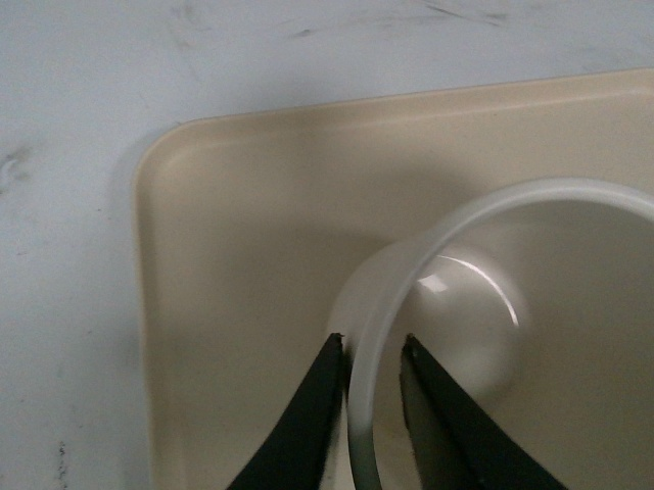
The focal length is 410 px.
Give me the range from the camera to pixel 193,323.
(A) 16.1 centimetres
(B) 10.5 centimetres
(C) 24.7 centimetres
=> A
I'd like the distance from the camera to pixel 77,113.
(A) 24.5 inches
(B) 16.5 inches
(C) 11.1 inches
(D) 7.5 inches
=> D
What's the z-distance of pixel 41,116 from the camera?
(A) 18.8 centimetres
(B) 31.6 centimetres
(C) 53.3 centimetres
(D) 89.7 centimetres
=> A
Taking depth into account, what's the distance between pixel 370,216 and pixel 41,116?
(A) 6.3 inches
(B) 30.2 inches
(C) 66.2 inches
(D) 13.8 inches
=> A
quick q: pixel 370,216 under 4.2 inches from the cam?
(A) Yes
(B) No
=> B
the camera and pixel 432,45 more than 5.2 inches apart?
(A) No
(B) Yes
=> B
